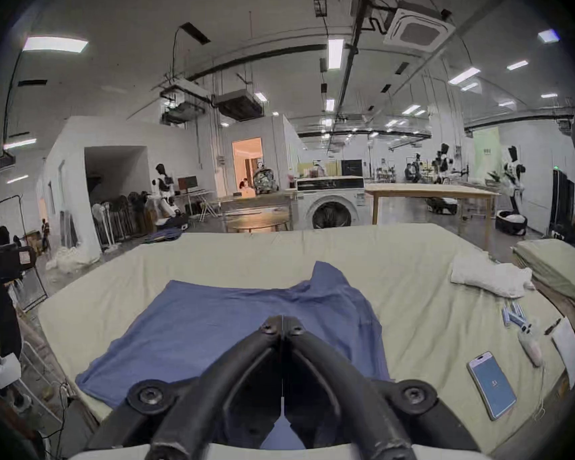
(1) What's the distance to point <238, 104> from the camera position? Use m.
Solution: It's roughly 4.78m from the lens.
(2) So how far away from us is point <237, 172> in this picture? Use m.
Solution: It's about 6.96m away.
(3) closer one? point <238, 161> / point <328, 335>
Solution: Point <328, 335>, I think.
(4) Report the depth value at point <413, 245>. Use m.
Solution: Looks like 0.74m.
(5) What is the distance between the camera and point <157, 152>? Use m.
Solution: It's 4.35m away.
